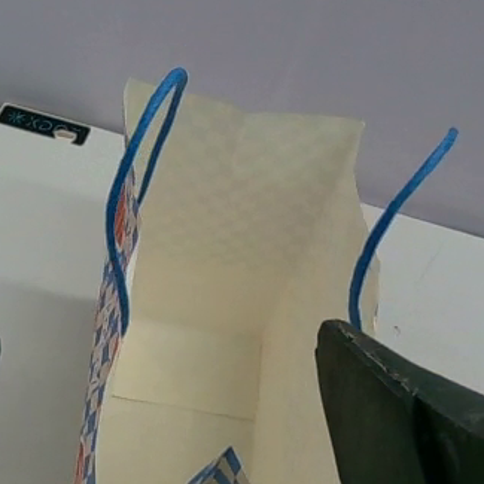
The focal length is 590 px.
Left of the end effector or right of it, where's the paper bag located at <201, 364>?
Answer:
right
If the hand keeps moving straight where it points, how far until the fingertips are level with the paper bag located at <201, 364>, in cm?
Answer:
20.1 centimetres
